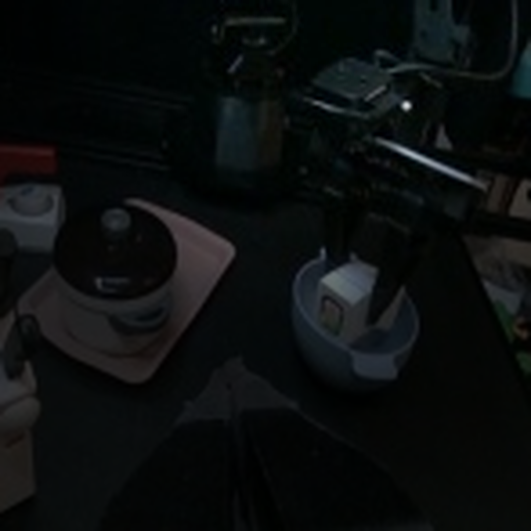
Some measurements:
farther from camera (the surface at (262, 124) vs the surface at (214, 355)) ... surface at (262, 124)
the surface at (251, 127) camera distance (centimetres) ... 62
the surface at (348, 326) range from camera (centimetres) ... 45
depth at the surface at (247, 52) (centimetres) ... 59
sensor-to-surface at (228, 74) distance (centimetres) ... 60
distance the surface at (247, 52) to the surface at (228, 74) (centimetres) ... 3
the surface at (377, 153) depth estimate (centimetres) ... 40
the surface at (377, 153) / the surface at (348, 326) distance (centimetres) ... 11
